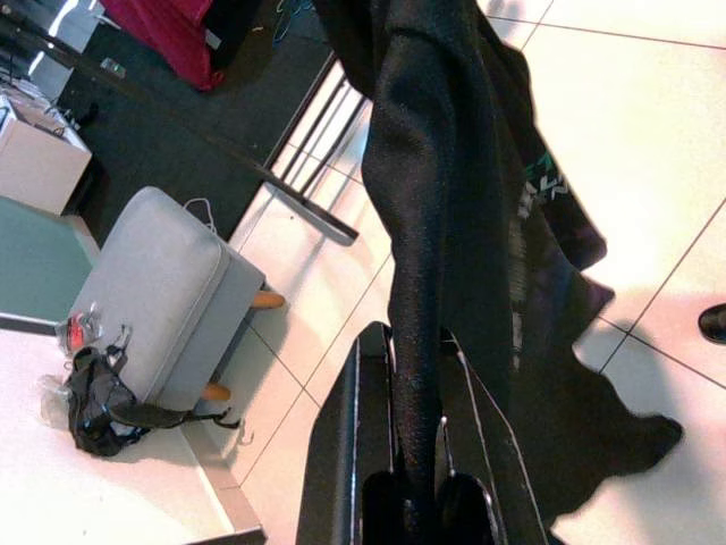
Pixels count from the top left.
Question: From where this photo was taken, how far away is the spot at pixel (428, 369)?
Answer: 7.7 centimetres

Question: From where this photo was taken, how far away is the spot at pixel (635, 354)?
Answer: 84.0 centimetres

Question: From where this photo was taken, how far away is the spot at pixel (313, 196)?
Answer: 145.6 centimetres

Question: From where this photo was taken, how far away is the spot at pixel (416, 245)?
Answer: 8.7 centimetres

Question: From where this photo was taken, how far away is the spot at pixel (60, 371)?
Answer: 124.1 centimetres

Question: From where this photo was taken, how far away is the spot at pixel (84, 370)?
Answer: 107.8 centimetres

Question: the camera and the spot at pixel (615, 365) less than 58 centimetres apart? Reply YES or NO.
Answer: NO

